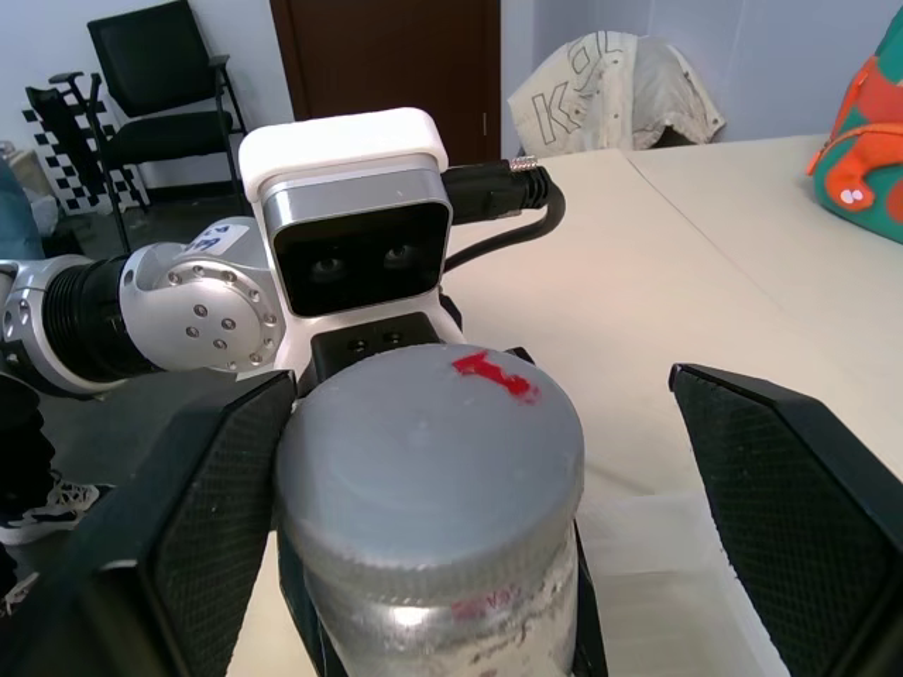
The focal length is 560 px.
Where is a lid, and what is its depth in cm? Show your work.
Position in the image: (429, 460)
Endpoints: (277, 473), (582, 473)
Size in the image = 582 - 277 = 305 px
Real size: about 4.6 cm
Distance = focal length * real size / size in the image = 560 * 4.6 / 305 = 8.4 cm
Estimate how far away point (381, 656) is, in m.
0.08
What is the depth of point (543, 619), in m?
0.08
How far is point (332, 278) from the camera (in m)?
0.14
